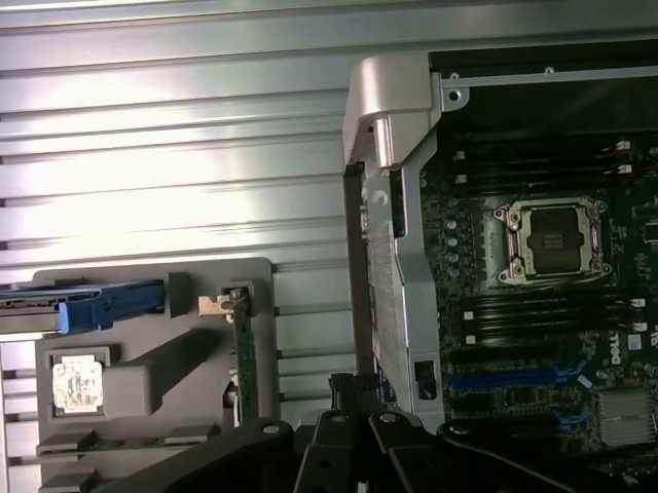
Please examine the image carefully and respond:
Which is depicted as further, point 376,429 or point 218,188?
point 218,188

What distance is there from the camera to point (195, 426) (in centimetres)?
35.9

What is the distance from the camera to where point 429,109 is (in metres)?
0.207

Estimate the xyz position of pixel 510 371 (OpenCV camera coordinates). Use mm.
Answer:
(160, 105, 353)

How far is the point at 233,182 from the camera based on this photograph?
374mm

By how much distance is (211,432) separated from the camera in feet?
1.163

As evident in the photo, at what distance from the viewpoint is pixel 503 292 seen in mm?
354

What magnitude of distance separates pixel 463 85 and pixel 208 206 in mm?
248

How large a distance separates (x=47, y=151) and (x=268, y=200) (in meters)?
0.211

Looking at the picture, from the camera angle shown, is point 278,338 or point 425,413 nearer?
point 425,413

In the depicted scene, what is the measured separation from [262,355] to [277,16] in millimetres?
313

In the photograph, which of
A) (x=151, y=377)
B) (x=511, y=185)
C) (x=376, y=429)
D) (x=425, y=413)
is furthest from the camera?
(x=511, y=185)

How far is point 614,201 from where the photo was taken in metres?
0.358

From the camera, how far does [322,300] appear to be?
372 mm

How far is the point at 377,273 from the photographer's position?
0.294 metres

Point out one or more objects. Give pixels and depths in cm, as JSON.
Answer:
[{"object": "CPU socket", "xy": [550, 240], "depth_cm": 35.4}]

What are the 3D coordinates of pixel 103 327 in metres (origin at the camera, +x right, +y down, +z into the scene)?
(-0.133, 0.045, 0.237)

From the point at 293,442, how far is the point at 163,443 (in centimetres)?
30.3
